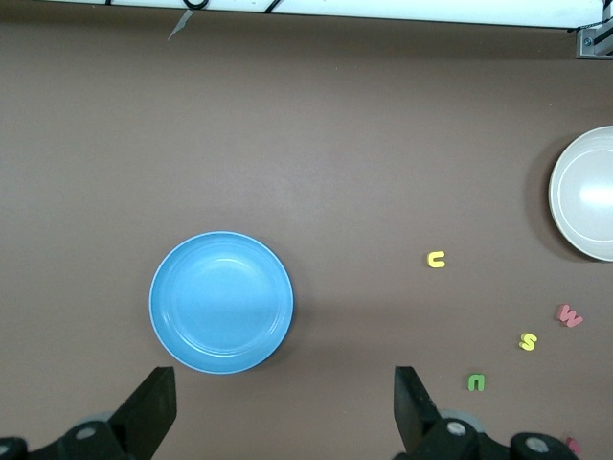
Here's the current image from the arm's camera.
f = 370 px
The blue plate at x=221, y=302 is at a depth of 53 cm.
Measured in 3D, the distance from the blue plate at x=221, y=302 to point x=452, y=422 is 46 cm.
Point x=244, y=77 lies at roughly 54 cm from the camera.
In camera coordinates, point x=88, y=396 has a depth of 53 cm.
